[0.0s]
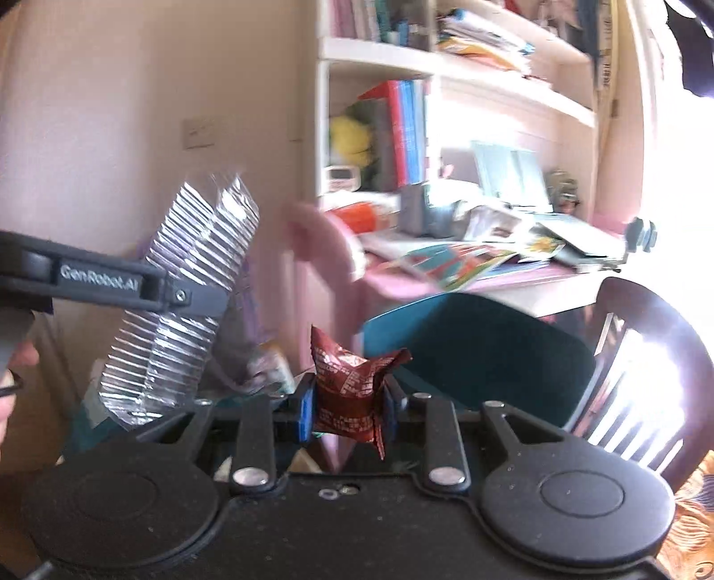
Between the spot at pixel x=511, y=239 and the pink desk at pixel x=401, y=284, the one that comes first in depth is the pink desk at pixel x=401, y=284.
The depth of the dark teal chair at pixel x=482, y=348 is 43 centimetres.
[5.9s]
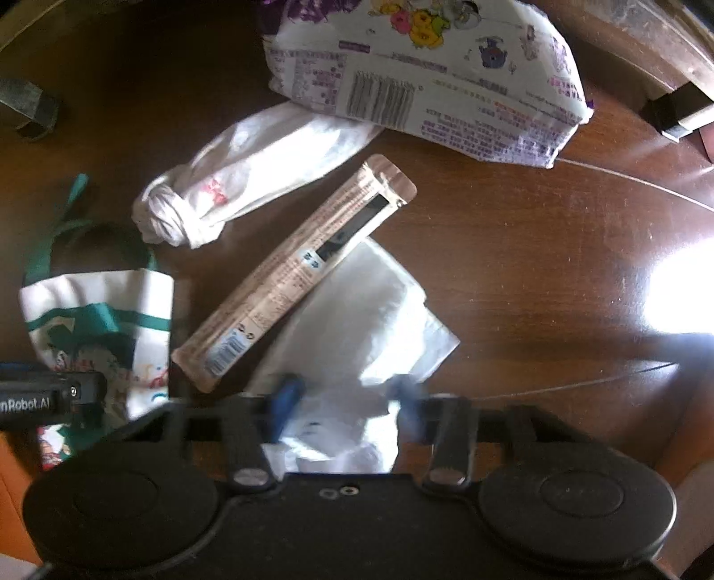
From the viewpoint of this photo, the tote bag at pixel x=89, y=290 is 14 centimetres away.
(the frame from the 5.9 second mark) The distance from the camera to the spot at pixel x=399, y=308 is 13 centimetres.
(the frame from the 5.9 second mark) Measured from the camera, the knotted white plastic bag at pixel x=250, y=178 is 14 centimetres away.
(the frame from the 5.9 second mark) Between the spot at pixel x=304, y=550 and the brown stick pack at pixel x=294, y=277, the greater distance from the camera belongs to the brown stick pack at pixel x=294, y=277.
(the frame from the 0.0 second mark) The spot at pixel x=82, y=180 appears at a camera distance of 66 centimetres.
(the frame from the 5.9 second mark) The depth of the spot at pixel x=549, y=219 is 16 centimetres.
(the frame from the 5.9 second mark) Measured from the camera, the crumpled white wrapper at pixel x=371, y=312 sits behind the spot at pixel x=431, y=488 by 8 centimetres.
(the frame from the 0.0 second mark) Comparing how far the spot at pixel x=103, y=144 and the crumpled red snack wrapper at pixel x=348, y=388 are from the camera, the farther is the spot at pixel x=103, y=144.
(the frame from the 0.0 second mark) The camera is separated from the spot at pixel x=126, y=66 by 58 centimetres.
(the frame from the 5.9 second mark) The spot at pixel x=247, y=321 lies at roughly 16 centimetres from the camera.
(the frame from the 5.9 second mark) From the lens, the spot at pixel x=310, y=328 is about 15 centimetres away.
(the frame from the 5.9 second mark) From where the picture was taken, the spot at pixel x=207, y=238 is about 15 centimetres away.
